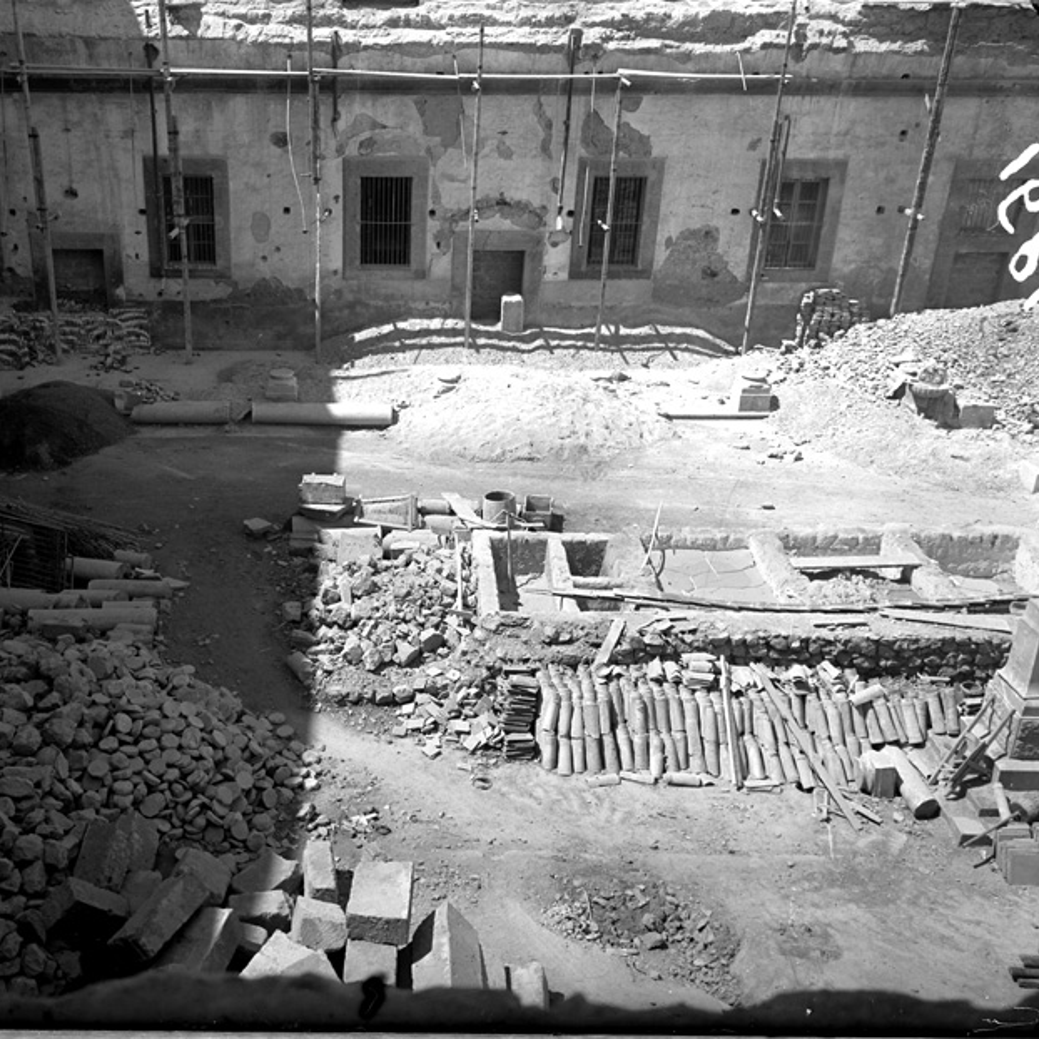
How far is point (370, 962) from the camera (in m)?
6.004
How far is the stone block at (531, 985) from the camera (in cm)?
605.5
